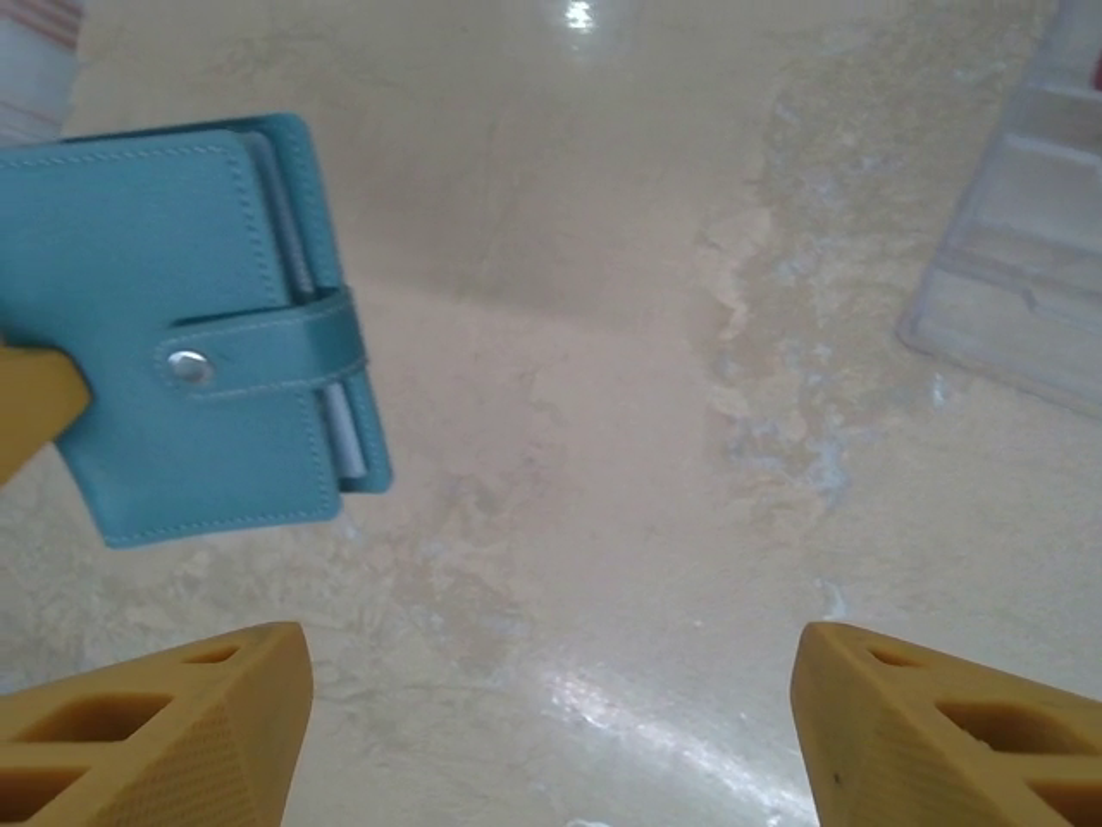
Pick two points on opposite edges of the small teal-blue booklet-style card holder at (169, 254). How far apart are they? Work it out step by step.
Real size ≈ 10.3 cm
Opposite edges: (154, 130), (215, 531)
Size in pixels = √((215 - 154)² + (531 - 130)²) = 406 px
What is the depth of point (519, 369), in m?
0.29
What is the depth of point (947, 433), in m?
0.22
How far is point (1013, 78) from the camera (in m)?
0.21
